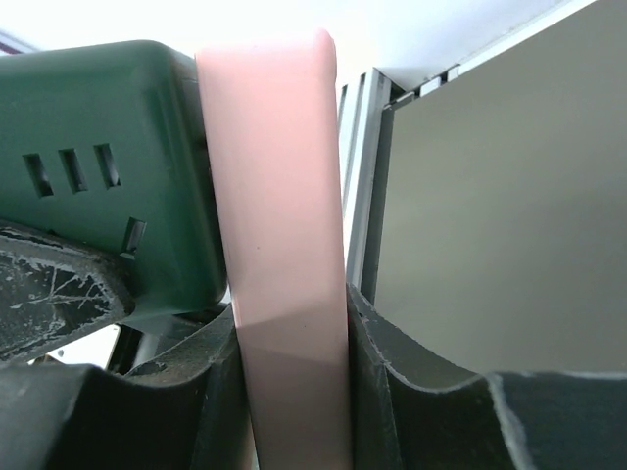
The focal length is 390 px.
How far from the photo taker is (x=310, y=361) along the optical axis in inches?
3.62

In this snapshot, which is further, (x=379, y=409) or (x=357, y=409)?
(x=357, y=409)

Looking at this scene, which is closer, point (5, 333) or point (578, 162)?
point (5, 333)

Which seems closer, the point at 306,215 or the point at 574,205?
the point at 306,215

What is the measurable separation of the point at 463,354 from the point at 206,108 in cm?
20.1

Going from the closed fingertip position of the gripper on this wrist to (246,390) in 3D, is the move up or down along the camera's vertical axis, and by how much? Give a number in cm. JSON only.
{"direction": "down", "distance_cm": 2.0}

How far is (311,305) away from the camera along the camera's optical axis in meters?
0.088

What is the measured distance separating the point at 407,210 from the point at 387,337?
210 mm

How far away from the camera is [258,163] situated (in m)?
0.078

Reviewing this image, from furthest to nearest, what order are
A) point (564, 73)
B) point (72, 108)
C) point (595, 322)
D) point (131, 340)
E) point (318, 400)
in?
point (131, 340)
point (564, 73)
point (595, 322)
point (318, 400)
point (72, 108)

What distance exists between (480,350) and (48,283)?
207 mm

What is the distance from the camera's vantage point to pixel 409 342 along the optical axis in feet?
0.294

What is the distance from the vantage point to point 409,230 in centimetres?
28.2

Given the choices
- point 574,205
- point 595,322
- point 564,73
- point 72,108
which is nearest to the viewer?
point 72,108

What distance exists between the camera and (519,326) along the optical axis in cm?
19.8

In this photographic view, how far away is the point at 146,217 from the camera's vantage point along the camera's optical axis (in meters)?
0.077

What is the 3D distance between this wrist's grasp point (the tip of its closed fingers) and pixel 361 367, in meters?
0.059

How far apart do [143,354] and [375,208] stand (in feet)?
0.678

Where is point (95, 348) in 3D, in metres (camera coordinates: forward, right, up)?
(0.256, -0.147, -0.074)

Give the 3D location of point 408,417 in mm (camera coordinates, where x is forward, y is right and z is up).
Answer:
(57, 14, -27)

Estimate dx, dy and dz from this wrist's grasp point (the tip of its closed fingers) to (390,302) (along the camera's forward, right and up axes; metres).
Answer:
(0.127, 0.059, -0.026)

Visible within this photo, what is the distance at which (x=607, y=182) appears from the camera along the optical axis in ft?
0.603

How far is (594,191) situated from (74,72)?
217 mm

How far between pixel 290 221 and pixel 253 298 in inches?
0.76

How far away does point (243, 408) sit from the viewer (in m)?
0.099

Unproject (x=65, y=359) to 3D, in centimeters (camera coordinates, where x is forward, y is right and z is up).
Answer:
(26.2, -17.2, -8.4)

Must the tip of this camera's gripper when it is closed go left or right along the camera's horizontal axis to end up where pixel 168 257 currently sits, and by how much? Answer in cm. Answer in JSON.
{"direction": "left", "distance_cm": 2.6}
